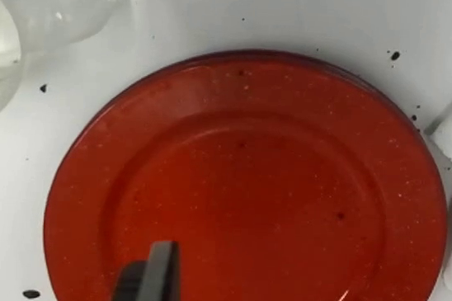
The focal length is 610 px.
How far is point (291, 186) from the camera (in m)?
0.391
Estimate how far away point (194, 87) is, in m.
0.343
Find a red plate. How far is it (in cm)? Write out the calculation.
Pixel: (248, 158)
Opposite edges: (65, 159), (439, 265)
Apparent size = √((439 − 65)² + (265 − 159)²) = 389 px
Actual size ≈ 25.1 cm
Depth = focal length × actual size ÷ apparent size = 610 × 25.1 ÷ 389 = 39.4 cm
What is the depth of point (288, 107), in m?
0.355
